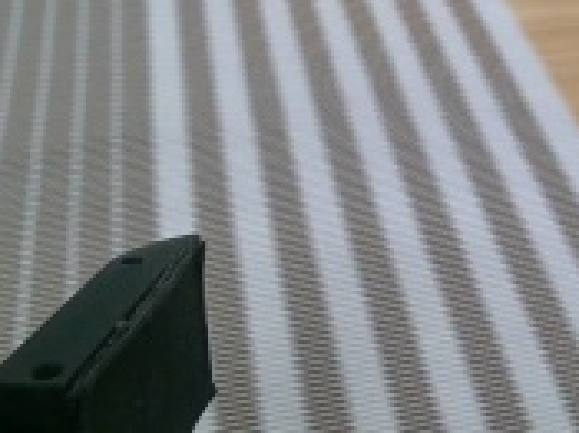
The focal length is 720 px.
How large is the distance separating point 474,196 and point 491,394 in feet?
0.238

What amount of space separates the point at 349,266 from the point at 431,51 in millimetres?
113

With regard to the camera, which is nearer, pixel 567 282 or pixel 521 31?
pixel 567 282

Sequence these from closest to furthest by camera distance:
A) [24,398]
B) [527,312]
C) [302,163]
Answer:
1. [24,398]
2. [527,312]
3. [302,163]

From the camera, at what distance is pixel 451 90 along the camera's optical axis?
26.8 centimetres

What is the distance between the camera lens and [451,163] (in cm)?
24.3

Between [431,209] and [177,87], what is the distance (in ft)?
0.349

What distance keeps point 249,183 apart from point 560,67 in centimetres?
13.6

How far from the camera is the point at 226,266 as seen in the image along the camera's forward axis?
219 mm

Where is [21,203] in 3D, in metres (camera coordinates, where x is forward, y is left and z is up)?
(0.239, 0.081, 0.004)

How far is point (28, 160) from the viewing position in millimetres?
251

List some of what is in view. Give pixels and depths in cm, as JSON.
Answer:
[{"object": "striped placemat", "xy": [203, 173], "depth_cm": 24.4}]

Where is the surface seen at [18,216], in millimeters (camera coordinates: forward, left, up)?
(235, 81, 0)

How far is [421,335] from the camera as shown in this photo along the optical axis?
0.199 m

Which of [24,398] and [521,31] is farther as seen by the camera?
[521,31]

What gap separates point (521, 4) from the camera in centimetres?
30.6

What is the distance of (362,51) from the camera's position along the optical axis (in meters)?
0.285

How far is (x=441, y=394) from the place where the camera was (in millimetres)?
186
